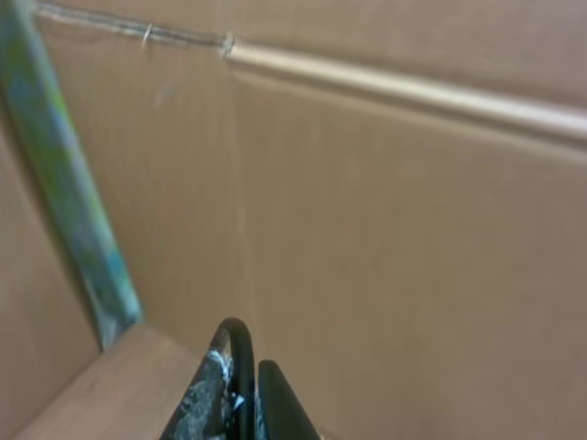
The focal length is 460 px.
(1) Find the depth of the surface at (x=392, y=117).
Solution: 25.2 centimetres.
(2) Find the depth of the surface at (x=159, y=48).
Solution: 31.6 centimetres.
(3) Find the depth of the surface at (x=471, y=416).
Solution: 37.4 centimetres.
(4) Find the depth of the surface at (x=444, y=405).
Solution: 38.4 centimetres.
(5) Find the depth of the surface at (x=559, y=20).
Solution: 18.9 centimetres.
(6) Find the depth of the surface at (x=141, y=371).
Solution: 60.5 centimetres.
